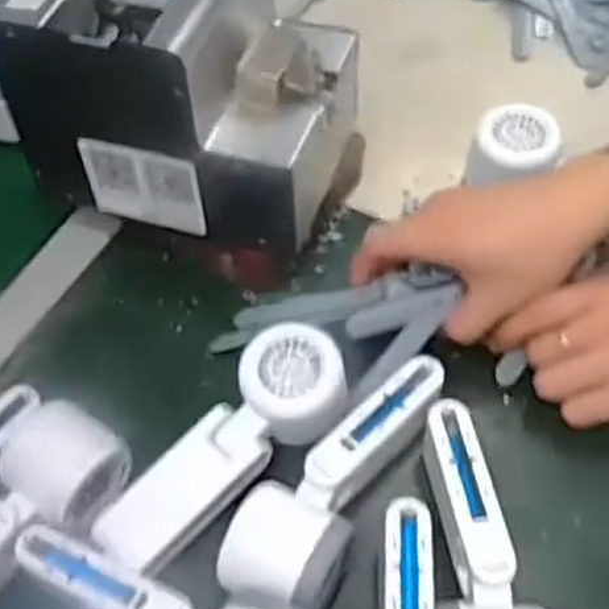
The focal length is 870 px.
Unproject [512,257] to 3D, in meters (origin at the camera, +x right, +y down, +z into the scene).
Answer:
(0.115, -0.026, 0.495)

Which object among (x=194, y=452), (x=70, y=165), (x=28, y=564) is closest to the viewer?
(x=28, y=564)

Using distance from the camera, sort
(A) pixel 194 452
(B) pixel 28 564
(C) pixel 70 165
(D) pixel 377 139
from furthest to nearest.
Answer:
(D) pixel 377 139 → (C) pixel 70 165 → (A) pixel 194 452 → (B) pixel 28 564

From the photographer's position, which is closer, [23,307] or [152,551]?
[152,551]

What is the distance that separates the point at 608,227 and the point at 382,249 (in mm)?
122

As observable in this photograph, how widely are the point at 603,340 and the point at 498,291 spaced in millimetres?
61

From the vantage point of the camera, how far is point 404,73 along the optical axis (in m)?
0.69

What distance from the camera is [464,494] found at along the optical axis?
443 mm

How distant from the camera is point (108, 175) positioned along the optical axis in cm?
51.4

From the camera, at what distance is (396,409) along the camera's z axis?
1.561ft

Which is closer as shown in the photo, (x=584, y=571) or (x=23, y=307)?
(x=584, y=571)

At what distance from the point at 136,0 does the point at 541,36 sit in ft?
1.19

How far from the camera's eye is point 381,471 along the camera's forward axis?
1.594ft

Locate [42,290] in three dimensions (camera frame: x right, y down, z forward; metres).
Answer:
(-0.171, -0.009, 0.557)

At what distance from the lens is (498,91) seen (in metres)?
0.69

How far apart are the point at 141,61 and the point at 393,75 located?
0.976 ft

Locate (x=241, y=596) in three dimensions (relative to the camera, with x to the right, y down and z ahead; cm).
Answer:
(-3.0, 13.9, 41.2)

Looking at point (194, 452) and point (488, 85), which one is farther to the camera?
point (488, 85)

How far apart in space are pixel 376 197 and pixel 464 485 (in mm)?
241

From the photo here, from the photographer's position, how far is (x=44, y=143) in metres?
0.51

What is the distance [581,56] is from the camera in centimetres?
70.6

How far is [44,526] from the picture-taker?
0.44 meters

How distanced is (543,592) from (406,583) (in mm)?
87
